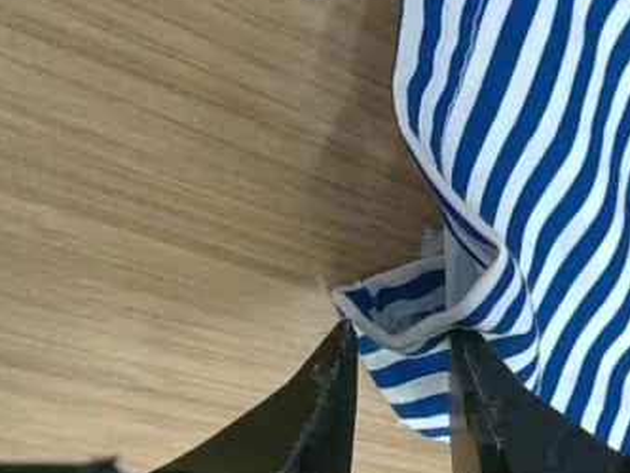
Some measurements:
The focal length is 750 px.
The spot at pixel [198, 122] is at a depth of 14.4 cm.
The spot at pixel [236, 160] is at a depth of 14.8 cm.
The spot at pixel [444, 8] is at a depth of 14.4 cm.
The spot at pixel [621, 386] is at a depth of 18.9 cm.
